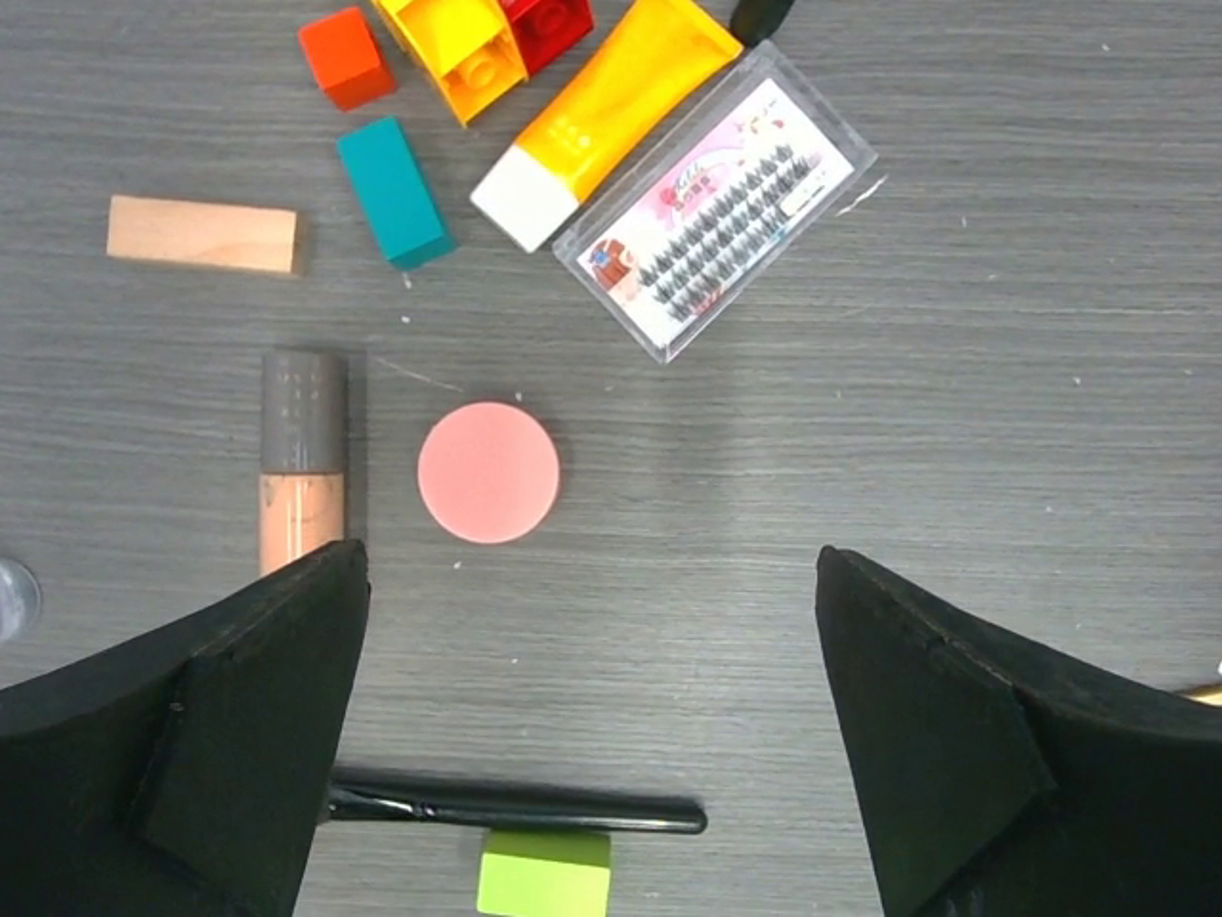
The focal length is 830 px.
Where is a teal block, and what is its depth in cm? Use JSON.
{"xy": [415, 239], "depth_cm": 31.0}
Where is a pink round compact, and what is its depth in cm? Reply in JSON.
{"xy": [487, 459], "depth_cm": 32.0}
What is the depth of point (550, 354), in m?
0.335
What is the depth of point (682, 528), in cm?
33.5
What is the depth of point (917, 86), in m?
0.329
